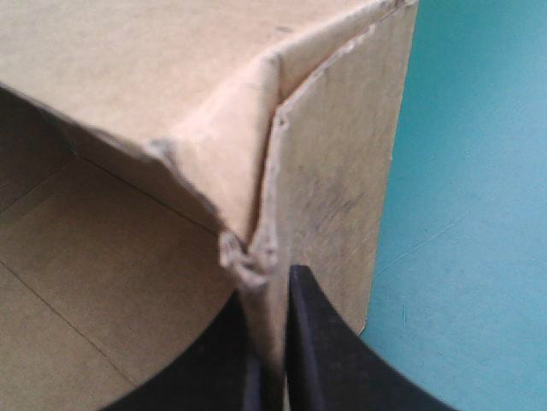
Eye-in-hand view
[request] What's the camera's distance to the point at (47, 316) in inches? Roughly is fine. Use a full sentence.
[reply] By my estimate, the point at (47, 316) is 9 inches from the camera.
[request] For this image, is the point at (434, 167) less than 5 inches away from the camera? (yes/no)
[reply] No.
[request] How far from the point at (179, 390) is the point at (47, 316) in inches? Roughly is fine. Use a full sentence.
[reply] A string stretched from the point at (47, 316) to the point at (179, 390) would measure 8 inches.
[request] which one is more distant the point at (363, 330) or the point at (354, 342)
Use a full sentence.
[reply] Checking the point at (363, 330) against the point at (354, 342), the farther from the camera turns out to be the point at (363, 330).
[request] distance from the point at (363, 330) to the point at (130, 297) in inches? Roughly is fine. Use a full sentence.
[reply] The actual distance between the point at (363, 330) and the point at (130, 297) is close to 5 inches.
[request] Are the camera and the point at (316, 369) more than 6.5 inches apart? (yes/no)
[reply] No.
[request] What's the z-distance of the point at (130, 297) from the camera in inches? Roughly is fine. Use a full sentence.
[reply] The point at (130, 297) appears at a camera distance of 9 inches.
